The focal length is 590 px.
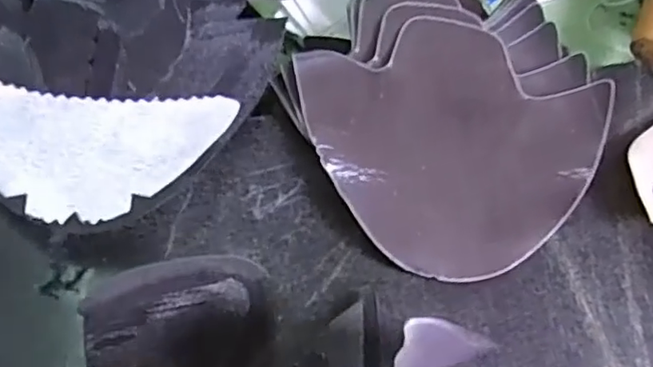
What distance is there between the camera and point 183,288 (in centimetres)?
27.3

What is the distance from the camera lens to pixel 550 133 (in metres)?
0.375

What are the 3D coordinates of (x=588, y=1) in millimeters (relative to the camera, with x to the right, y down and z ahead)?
(210, -146, 492)

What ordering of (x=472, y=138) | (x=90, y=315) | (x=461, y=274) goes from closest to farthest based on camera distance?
(x=90, y=315)
(x=461, y=274)
(x=472, y=138)

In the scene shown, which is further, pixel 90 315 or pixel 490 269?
pixel 490 269

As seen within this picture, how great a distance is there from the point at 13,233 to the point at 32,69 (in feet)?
0.299

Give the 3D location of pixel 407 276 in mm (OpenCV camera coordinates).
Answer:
(44, 51, 331)

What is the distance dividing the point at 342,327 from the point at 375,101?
140 mm

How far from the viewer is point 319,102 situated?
0.361 m

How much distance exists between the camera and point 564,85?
39.1 cm

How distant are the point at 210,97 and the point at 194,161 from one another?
0.045 m

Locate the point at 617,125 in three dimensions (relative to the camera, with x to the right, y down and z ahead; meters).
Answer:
(0.182, -0.037, 0.386)

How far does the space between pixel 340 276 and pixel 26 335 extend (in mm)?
163

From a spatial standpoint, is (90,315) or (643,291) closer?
(90,315)

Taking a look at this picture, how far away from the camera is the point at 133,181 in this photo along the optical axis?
297 mm

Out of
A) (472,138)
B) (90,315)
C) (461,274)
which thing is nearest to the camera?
(90,315)

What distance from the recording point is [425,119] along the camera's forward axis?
14.41 inches

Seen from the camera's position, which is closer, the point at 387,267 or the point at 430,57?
the point at 387,267

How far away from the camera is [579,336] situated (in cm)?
33.5

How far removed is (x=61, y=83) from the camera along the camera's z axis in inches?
12.54

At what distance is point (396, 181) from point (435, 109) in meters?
0.056

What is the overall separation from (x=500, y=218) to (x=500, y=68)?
10.7 centimetres

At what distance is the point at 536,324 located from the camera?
0.333 m
